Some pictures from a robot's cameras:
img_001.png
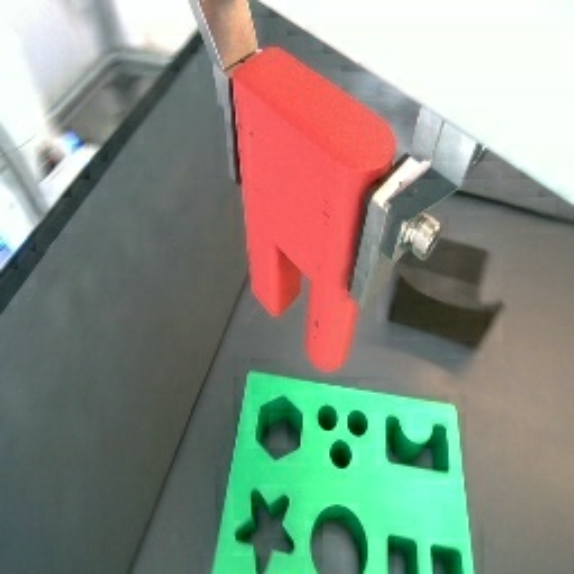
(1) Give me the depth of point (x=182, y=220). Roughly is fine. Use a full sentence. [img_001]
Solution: Relative to the camera, point (x=182, y=220) sits at a depth of 463 mm.
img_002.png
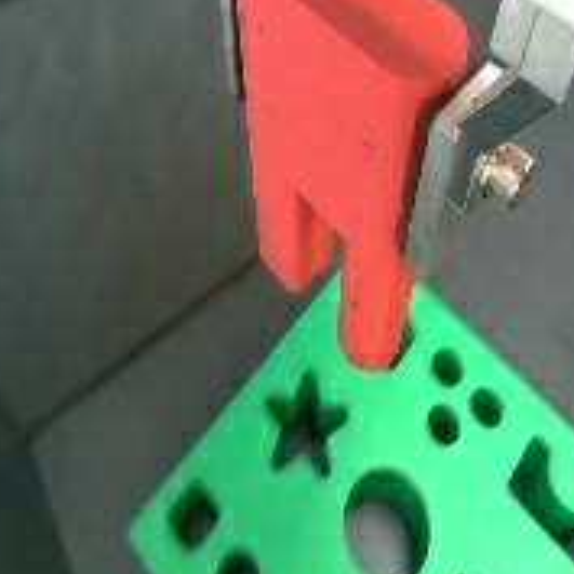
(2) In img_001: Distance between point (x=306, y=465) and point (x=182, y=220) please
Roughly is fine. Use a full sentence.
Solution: Measured point to point, point (x=306, y=465) and point (x=182, y=220) are 277 mm apart.
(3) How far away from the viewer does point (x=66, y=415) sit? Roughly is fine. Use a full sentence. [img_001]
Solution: Measured from the camera, point (x=66, y=415) is 337 mm away.
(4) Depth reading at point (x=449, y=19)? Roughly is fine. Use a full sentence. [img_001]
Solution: The range from the camera to point (x=449, y=19) is 63 mm.
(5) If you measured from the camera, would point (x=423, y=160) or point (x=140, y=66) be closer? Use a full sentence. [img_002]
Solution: Between point (x=423, y=160) and point (x=140, y=66), the one more in the foreground is point (x=423, y=160).
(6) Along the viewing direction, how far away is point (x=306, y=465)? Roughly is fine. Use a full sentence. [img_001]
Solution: Along the camera's viewing axis, point (x=306, y=465) is 354 mm out.
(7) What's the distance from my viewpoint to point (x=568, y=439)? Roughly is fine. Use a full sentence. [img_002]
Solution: Point (x=568, y=439) sits 327 mm from the camera.
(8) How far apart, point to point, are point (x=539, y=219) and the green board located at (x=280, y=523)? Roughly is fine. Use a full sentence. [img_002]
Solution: Between point (x=539, y=219) and the green board located at (x=280, y=523), the distance is 322 mm.
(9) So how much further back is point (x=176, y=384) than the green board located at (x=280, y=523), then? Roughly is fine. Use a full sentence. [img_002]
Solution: The distance from the camera to point (x=176, y=384) exceeds that to the green board located at (x=280, y=523) by 92 mm.
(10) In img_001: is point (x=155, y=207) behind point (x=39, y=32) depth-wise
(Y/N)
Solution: N
